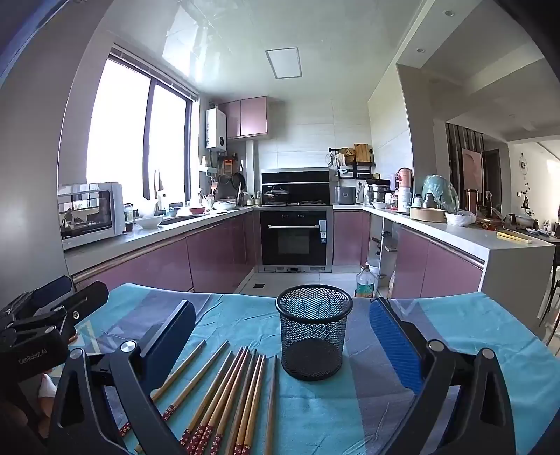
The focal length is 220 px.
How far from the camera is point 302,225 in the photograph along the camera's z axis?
2.409 metres

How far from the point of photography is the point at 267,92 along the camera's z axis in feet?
7.506

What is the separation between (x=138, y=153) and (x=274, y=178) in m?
1.758

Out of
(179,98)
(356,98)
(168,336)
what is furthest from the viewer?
(356,98)

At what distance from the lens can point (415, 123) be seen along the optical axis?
54.04 inches

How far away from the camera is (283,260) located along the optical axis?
254.7 centimetres

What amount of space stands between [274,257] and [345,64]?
233.3 centimetres

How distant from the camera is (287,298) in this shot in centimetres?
26.4

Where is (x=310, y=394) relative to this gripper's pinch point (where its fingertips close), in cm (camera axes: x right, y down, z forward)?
(3.2, 13.9, 7.1)

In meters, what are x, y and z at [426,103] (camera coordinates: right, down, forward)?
(1.304, -1.249, 1.298)

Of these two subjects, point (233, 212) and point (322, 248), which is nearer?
point (233, 212)

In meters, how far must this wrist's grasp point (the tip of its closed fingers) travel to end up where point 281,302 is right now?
0.130

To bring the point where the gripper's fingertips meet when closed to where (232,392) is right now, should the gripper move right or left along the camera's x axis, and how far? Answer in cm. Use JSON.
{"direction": "left", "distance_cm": 5.8}

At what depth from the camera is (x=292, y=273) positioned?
8.295ft

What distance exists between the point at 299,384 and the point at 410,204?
5.645 ft

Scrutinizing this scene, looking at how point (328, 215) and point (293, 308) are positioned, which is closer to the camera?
point (293, 308)

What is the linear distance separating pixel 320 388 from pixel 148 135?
210.9cm

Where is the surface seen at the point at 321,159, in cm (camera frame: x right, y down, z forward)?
(53.2, -111.8, 274.1)

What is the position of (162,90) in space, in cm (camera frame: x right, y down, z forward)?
(-121.0, -153.0, 151.7)

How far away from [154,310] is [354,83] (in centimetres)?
278.3

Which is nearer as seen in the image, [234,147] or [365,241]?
[365,241]

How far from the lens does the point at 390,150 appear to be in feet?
6.377

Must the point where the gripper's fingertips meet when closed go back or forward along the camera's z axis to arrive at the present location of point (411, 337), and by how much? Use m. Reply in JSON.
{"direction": "back", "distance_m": 0.061}

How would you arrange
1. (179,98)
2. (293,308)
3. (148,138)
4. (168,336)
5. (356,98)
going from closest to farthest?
(168,336)
(293,308)
(148,138)
(179,98)
(356,98)

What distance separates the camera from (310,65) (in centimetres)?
162.8

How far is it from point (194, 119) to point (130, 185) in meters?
1.251

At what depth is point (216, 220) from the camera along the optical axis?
1.521 metres
